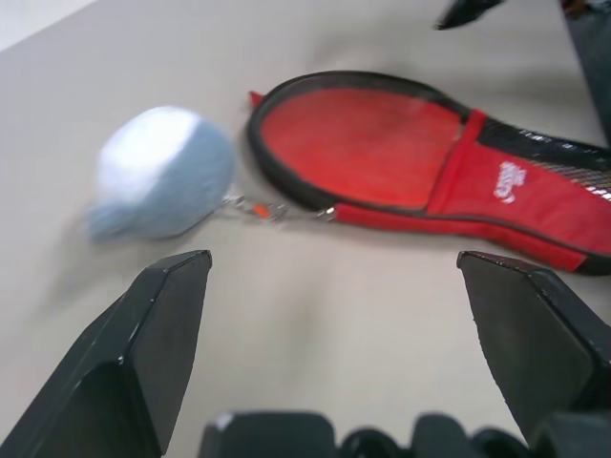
Distance, the point at (386, 163) to the point at (48, 404) (centimeters)?
23.2 centimeters.
So how much further back is the point at (475, 177) than the point at (199, 136), then (centimeters)?
3.9 centimeters.
How far away does the point at (48, 404) sit from the point where this was shot (centimeters)?
5.4 centimeters.
Quick one: depth of the point at (298, 248) (centimeters)?
22.8 centimeters.
Between the point at (386, 163) and the point at (596, 105), which is at greater depth?
The point at (596, 105).
